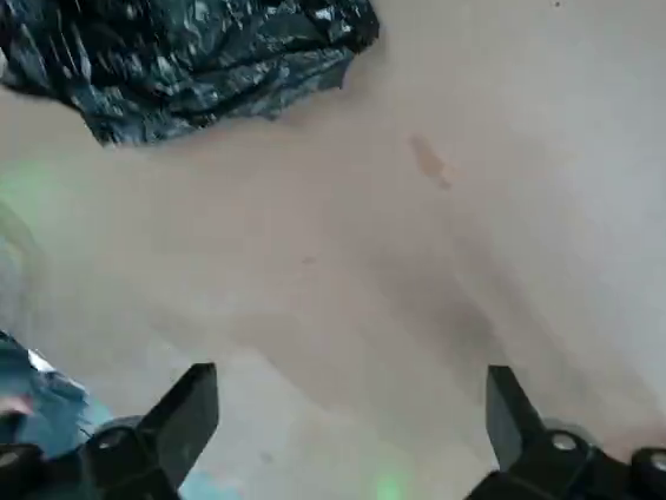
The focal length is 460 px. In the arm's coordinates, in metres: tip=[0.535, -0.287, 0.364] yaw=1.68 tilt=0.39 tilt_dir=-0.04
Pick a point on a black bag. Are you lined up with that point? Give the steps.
Black bag: at (163, 34)
Spot straight below the gripper: (397, 97)
Error right in the image ≈ -0.235 m
Error up in the image ≈ 0.064 m
Image right, in the arm's axes = (cos(yaw), sin(yaw)) = (cos(1.68), sin(1.68)) = (-0.109, 0.994)
Image up, in the arm's axes = (-sin(yaw), cos(yaw)) = (-0.994, -0.109)
Move = error right × image right + error up × image up = -0.235 × (-0.109, 0.994) + 0.064 × (-0.994, -0.109) = (-0.038, -0.241) m
Target = tip + move = (0.535, -0.287) + (-0.038, -0.241) = (0.497, -0.528) m
Length of the move = √((-0.038)² + (-0.241)²) = 0.244 m
Lined up (within 0.02 m)? 0.244 ≥ 0.02, so no
